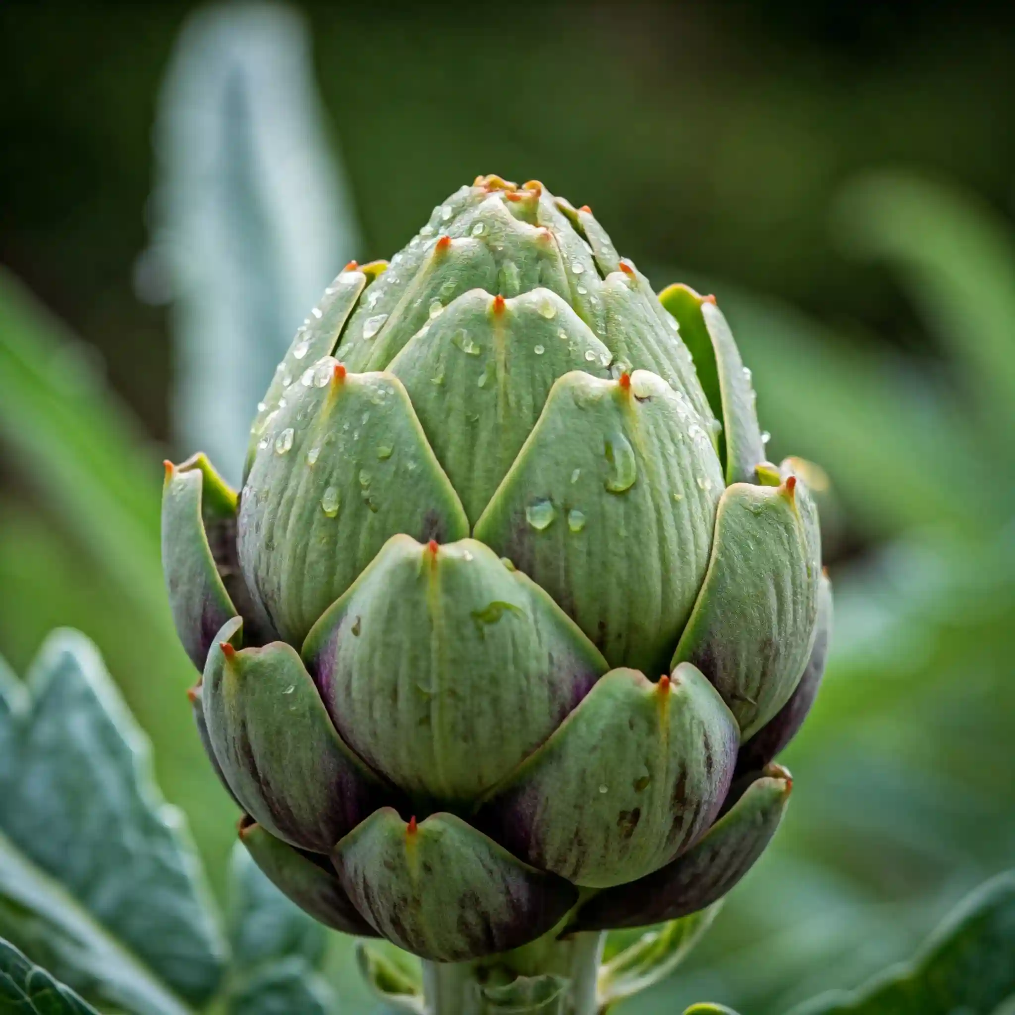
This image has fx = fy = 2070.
Q1. How much jaw opening does the artichoke require? Give it in centimeters.
A1. Looks like 8.8 cm.

Q2. Depth of the water droplet on bract at column 619, row 463 from the viewer? Give it in centimeters.
A2. It's roughly 27.6 cm from the lens.

Q3. I'd like the distance from the camera to the artichoke. Give it in centimeters.
A3. Its depth is about 26.7 cm.

